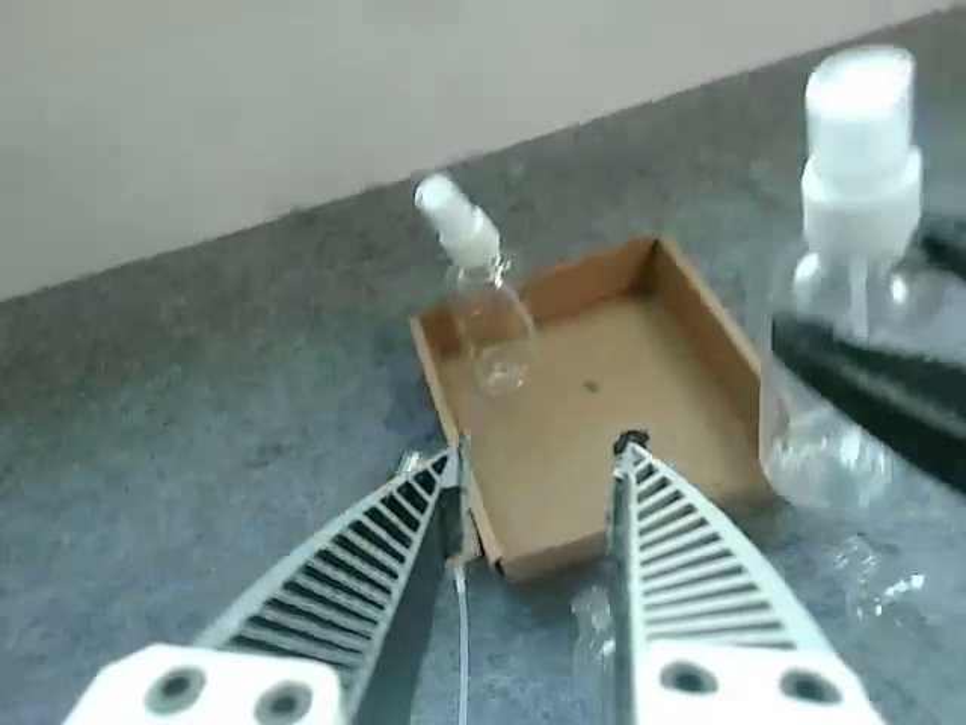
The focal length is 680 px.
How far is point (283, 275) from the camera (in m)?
0.469
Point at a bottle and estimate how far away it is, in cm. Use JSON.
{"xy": [494, 323], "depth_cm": 34.2}
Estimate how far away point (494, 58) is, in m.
0.463
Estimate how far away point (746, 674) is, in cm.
7.3
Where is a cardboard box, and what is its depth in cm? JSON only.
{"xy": [639, 346], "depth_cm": 38.8}
